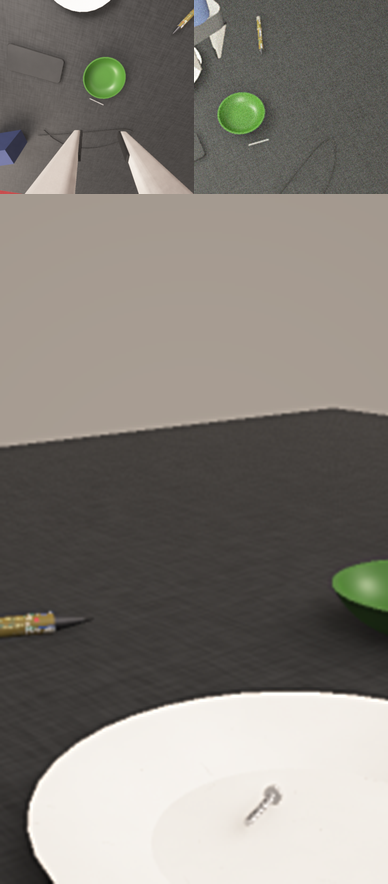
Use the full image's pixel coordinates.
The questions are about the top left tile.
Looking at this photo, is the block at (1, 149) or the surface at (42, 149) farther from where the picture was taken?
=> surface at (42, 149)
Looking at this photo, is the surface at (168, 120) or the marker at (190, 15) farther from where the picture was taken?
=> surface at (168, 120)
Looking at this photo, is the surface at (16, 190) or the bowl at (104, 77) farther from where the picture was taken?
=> surface at (16, 190)
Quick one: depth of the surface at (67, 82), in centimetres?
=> 32.2
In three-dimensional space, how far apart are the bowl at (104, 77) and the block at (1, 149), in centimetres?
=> 34.3
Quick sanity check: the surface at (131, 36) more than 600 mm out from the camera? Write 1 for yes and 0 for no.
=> 0
